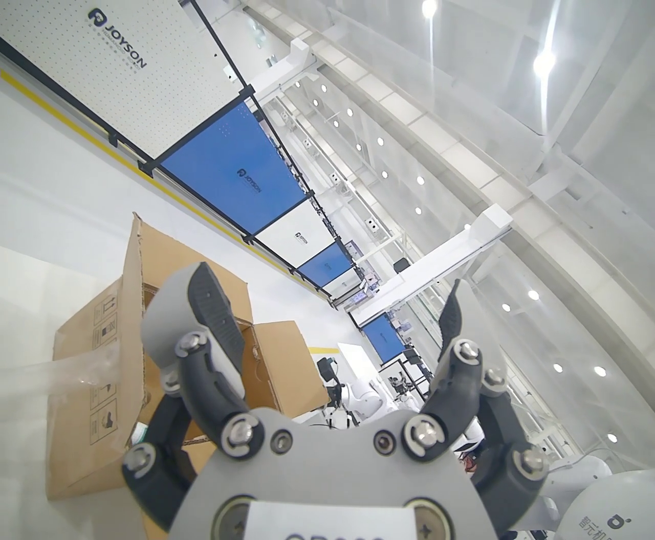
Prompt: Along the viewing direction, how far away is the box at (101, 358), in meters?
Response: 0.25 meters

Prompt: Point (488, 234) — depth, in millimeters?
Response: 7696 millimeters

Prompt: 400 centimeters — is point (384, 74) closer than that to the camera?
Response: no

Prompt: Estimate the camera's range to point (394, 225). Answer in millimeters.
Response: 10752 millimeters

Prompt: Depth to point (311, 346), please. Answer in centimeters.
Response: 326 centimeters

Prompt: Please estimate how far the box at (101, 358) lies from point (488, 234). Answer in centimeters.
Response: 915 centimeters

